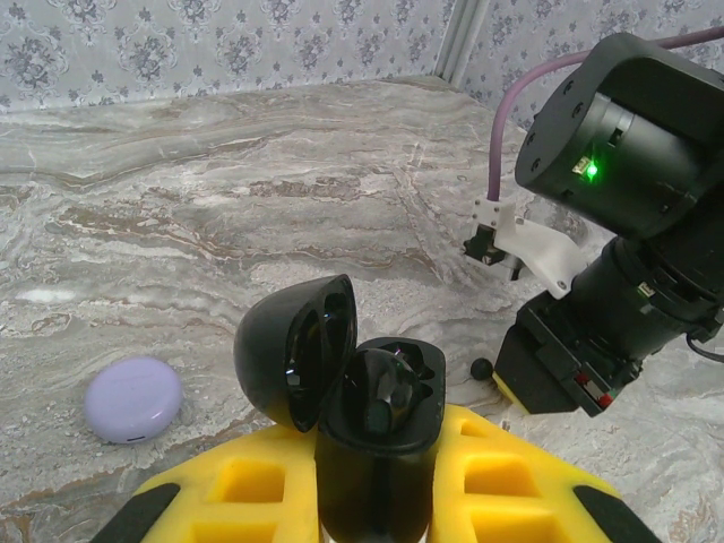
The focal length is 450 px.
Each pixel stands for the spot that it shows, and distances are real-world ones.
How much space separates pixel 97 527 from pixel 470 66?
870 mm

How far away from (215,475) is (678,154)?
7.74 inches

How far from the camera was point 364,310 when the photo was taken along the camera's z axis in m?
0.353

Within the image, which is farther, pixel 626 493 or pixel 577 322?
pixel 626 493

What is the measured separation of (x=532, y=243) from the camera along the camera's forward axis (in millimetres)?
272

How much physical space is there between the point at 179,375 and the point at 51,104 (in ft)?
1.269

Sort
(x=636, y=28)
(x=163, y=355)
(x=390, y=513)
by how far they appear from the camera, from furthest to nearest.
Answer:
1. (x=636, y=28)
2. (x=163, y=355)
3. (x=390, y=513)

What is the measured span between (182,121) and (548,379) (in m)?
0.455

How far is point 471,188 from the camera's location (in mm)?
534

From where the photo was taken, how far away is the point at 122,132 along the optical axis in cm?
45.1

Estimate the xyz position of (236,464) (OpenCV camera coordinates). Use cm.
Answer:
(-2.0, 2.9, 6.7)

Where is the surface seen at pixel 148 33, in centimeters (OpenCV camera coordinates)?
(-24.7, -27.0, 49.6)

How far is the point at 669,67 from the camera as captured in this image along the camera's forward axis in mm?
160

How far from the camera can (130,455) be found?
0.238 meters

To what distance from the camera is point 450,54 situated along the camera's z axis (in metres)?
0.832

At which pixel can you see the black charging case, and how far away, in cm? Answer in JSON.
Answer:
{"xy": [380, 447], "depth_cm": 6.5}

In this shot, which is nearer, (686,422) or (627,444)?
(627,444)

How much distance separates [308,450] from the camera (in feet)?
0.230

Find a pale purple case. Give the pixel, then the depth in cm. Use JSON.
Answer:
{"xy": [134, 398], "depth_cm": 24.1}
